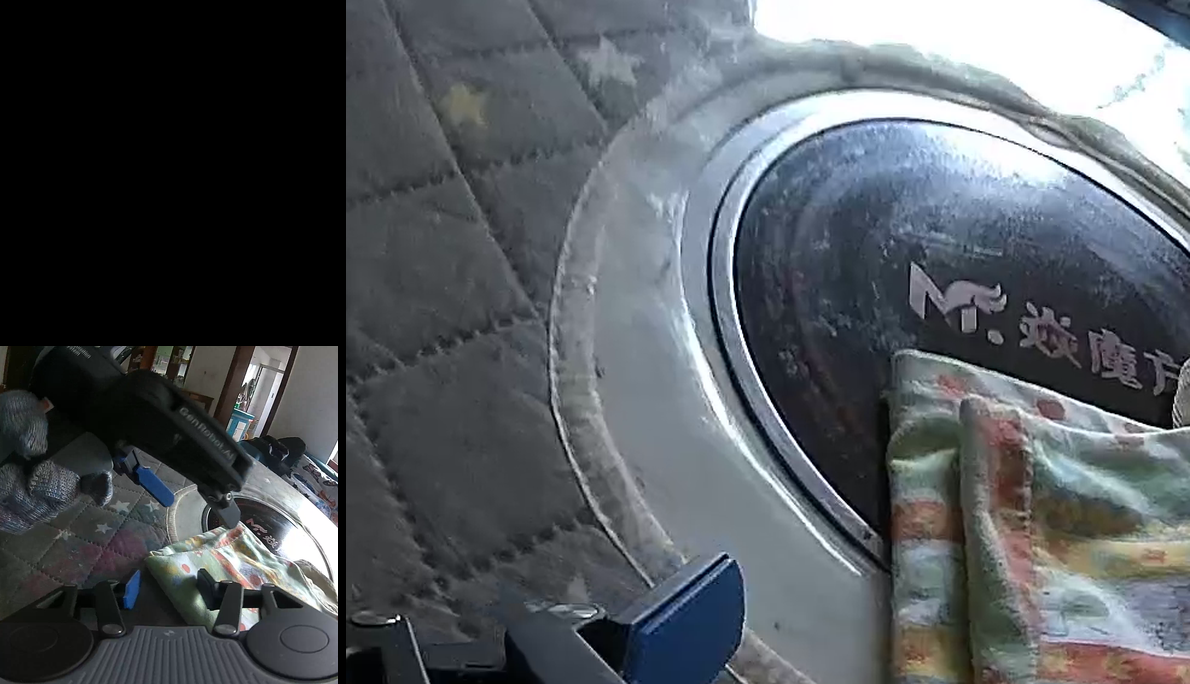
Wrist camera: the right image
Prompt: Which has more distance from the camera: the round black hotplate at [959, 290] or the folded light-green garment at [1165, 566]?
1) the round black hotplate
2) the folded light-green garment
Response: 1

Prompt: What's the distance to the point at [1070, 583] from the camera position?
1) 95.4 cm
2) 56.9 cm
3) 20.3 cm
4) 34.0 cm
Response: 3

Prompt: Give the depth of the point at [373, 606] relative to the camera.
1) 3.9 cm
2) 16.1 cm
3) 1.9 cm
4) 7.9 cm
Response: 2

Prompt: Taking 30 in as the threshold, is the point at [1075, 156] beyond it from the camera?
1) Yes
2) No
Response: 2

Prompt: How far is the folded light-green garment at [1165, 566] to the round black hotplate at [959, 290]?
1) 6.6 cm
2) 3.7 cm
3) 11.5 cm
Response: 3

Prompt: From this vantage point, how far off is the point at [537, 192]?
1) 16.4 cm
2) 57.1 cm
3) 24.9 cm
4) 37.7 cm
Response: 3

